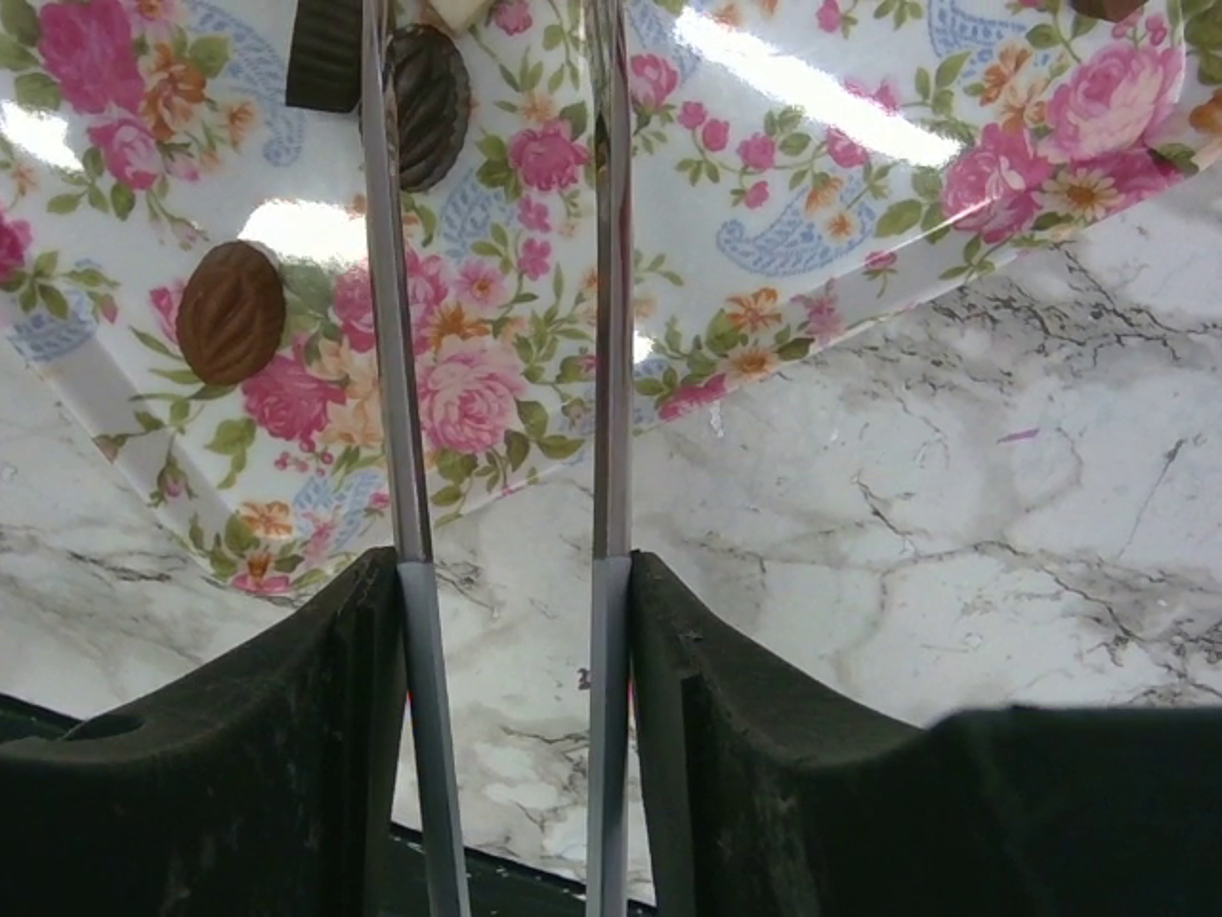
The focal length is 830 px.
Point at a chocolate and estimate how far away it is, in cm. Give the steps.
Position in the image: (230, 314)
Edge pixels: (217, 385), (246, 243)
Size in the image = sqrt((246 - 217)**2 + (385 - 243)**2) = 145 px
True size ~ 3.7 cm
Distance from the camera = focal length * true size / size in the image = 830 * 3.7 / 145 = 21.2 cm
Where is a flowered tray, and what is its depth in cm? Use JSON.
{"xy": [888, 142], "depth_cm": 20.3}
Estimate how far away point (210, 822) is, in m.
0.062
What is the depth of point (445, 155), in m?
0.194
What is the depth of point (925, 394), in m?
0.238
